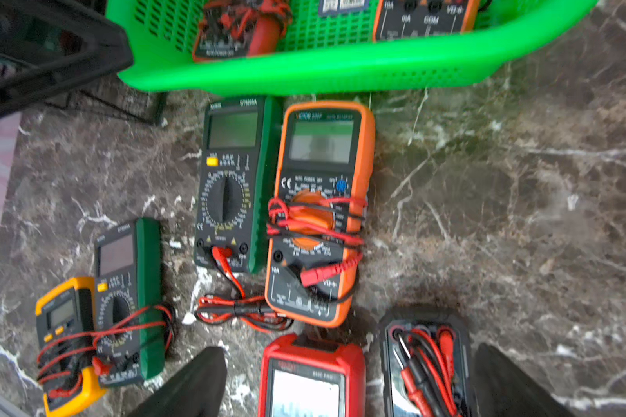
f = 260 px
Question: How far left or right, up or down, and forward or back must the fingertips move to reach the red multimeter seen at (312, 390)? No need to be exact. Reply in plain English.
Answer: 3 cm left, 11 cm down and 6 cm forward, gripper frame.

